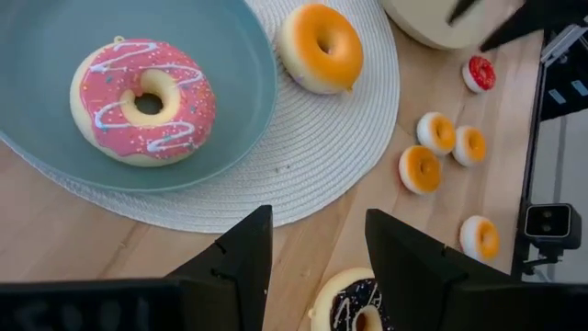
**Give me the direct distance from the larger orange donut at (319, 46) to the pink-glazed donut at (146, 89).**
15.5 centimeters

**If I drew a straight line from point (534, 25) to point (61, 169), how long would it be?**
39.5 centimeters

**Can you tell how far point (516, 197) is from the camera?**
39.4 centimeters

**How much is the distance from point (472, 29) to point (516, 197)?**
24.4 centimeters

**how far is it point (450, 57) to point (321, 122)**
24.2 centimeters

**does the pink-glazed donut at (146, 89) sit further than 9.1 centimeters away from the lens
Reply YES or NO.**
YES

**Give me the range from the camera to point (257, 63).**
25.7 centimeters

